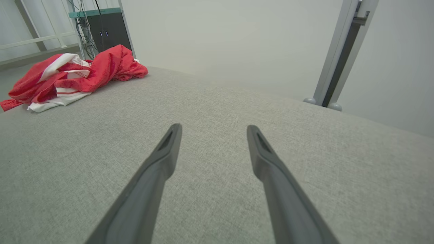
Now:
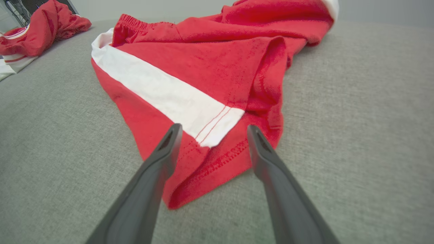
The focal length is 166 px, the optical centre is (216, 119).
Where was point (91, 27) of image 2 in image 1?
[147, 75]
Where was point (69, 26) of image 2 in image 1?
[128, 71]
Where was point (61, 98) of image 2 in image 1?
[103, 161]
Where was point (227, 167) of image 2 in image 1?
moved
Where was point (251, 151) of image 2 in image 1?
on the gripper
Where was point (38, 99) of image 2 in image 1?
[79, 153]
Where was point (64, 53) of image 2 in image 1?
[117, 99]
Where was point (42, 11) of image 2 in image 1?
[109, 54]
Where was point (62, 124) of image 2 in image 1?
[98, 204]
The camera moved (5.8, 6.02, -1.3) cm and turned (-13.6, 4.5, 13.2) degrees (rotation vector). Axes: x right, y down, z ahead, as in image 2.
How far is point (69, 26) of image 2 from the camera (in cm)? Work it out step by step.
In image 1: (128, 71)
Lens distortion: too large to triangulate
Depth by eye ≈ 34.9 cm
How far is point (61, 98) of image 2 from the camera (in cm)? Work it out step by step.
In image 1: (103, 161)
Lens distortion: too large to triangulate
Depth by eye ≈ 19.7 cm
